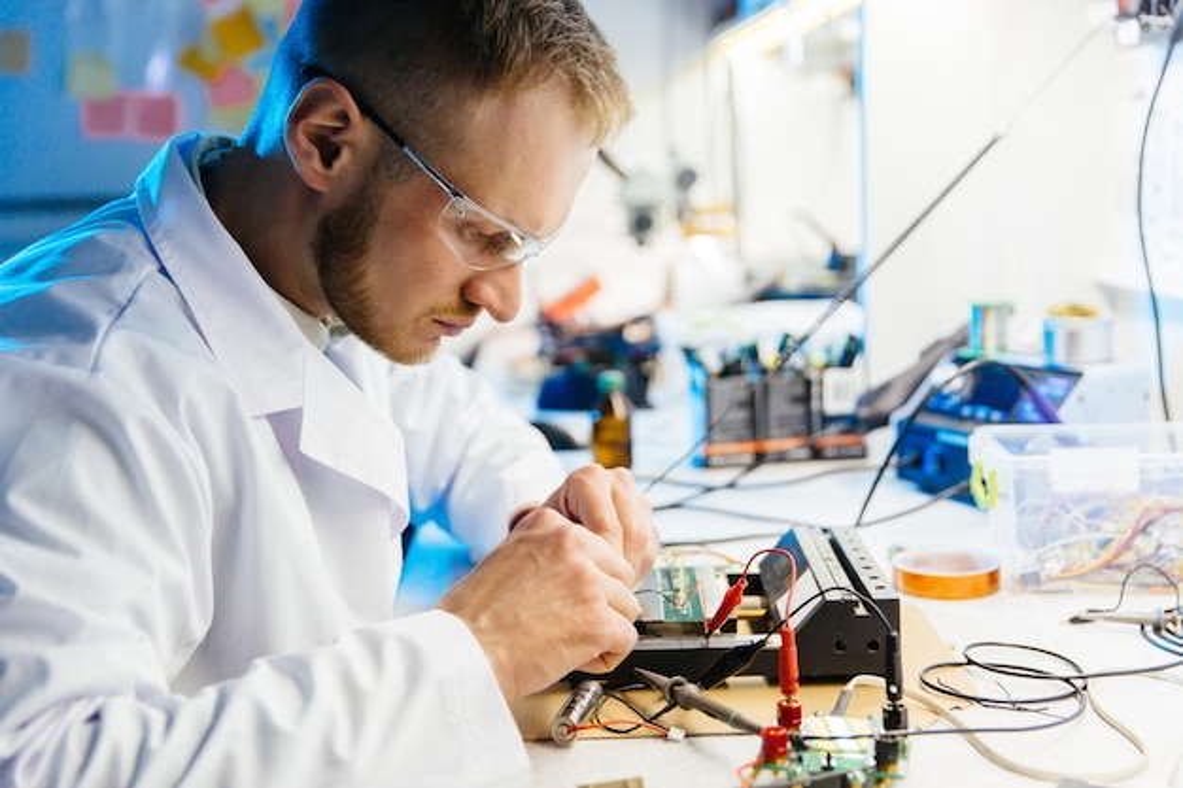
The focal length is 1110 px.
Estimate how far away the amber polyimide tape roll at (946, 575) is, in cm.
130.8
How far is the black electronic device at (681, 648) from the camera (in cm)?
103.1
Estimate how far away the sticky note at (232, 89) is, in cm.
292.6
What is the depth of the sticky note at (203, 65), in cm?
291.2
